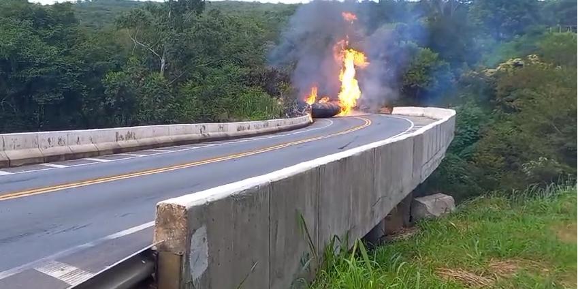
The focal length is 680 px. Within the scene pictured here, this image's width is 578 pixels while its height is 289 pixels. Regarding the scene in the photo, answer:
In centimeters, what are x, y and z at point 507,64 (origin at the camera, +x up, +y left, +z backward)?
(415, -1135, -3509)

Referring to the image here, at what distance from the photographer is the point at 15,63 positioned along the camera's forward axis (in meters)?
37.0

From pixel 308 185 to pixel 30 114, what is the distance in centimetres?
3496

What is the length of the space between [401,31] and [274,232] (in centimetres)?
6448

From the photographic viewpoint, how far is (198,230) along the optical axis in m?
4.32

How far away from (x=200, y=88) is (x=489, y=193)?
27.7 meters

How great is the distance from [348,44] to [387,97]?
674 centimetres

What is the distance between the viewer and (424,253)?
29.6ft

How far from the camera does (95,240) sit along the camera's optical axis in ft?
23.0

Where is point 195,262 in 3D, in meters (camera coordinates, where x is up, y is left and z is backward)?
(-0.74, 0.59, -4.29)

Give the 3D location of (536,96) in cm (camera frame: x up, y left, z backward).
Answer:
(164, -844, -2308)

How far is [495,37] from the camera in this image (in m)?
51.5

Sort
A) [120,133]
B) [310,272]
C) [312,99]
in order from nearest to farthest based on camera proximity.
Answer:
[310,272] < [120,133] < [312,99]

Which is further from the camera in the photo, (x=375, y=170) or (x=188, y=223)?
(x=375, y=170)

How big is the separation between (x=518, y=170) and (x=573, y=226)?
1939 centimetres

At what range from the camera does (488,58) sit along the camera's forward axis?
54469 mm

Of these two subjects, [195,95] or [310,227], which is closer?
[310,227]

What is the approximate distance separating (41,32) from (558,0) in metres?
39.0

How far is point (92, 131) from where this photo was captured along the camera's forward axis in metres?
17.5

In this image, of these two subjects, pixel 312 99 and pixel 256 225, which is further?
pixel 312 99

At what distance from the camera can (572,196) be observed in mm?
6637

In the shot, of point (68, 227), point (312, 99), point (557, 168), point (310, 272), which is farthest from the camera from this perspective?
point (312, 99)

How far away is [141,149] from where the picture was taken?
65.3ft
